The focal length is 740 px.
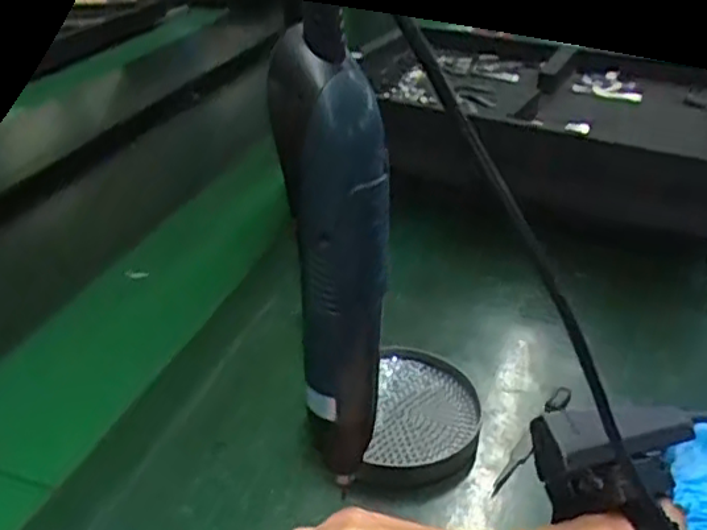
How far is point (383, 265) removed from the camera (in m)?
0.28

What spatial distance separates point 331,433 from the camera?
336 mm

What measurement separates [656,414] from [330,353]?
16.5 cm

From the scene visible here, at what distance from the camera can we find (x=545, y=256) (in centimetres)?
67.3

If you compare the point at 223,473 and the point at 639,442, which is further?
the point at 223,473

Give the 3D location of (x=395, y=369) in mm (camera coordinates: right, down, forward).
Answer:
(30, 76, 537)

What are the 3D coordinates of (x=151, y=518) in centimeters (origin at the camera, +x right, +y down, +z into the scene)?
(-11.8, 14.8, 43.2)

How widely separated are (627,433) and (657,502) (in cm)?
3.3

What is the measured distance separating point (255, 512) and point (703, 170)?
474 millimetres

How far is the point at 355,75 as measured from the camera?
0.25 metres

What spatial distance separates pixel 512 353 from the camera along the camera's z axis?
567 mm

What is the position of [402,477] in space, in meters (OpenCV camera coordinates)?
(0.030, 0.130, 0.453)

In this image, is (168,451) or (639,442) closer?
(639,442)

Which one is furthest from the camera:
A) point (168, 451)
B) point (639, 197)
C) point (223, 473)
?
point (639, 197)

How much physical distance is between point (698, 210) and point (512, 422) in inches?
13.72

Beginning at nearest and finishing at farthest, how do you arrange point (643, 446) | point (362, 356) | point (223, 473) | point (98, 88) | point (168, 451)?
1. point (362, 356)
2. point (643, 446)
3. point (223, 473)
4. point (168, 451)
5. point (98, 88)

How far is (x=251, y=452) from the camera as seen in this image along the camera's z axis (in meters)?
0.48

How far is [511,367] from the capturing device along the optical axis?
55.6 centimetres

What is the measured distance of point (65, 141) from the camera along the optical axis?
1696 mm

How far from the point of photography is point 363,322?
304 mm

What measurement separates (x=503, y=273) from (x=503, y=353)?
0.17 m

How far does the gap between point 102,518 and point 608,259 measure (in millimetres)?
469

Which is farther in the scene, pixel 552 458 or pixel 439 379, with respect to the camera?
pixel 439 379
